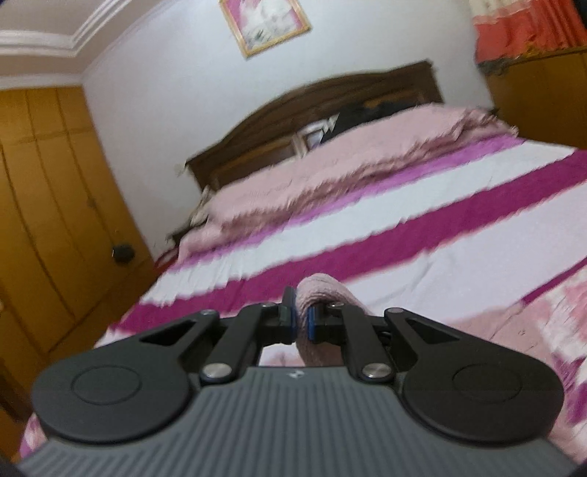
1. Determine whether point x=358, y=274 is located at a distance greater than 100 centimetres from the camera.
no
